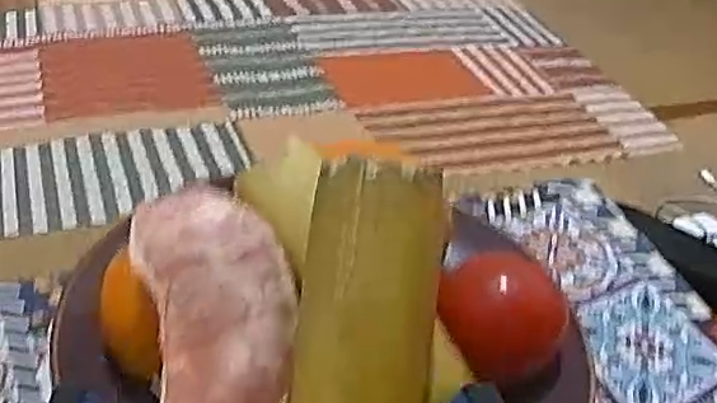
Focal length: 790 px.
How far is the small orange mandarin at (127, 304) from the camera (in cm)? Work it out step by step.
Actual size ≈ 4.3 cm
Edges: (121, 251), (137, 379)
Size in the image = √((137 − 121)² + (379 − 251)²) = 129 px
Depth = focal length × actual size ÷ size in the image = 790 × 4.3 ÷ 129 = 26.3 cm
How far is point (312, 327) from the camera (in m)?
0.208
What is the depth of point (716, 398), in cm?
28.8
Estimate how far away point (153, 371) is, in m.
0.253
